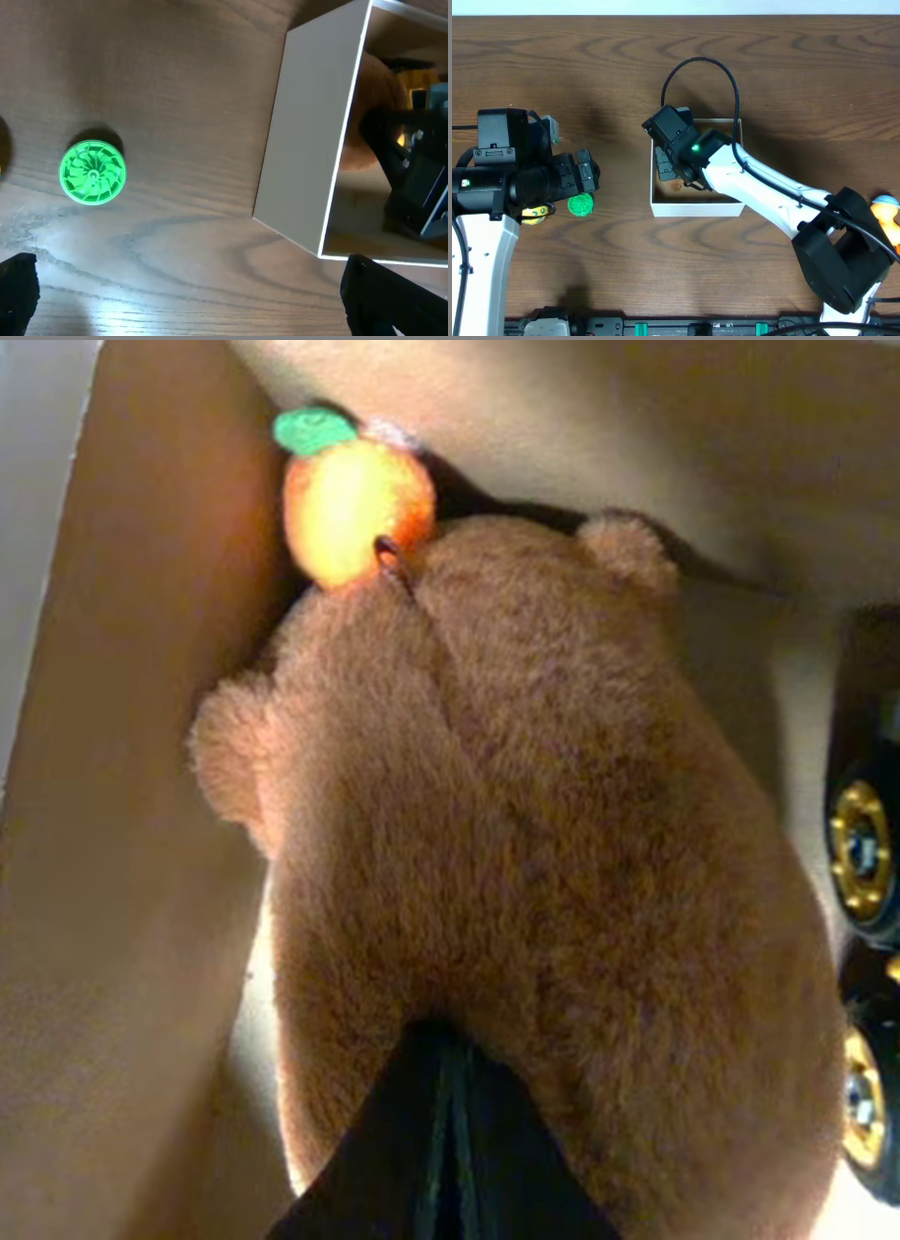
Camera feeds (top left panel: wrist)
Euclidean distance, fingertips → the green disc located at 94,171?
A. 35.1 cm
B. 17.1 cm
B

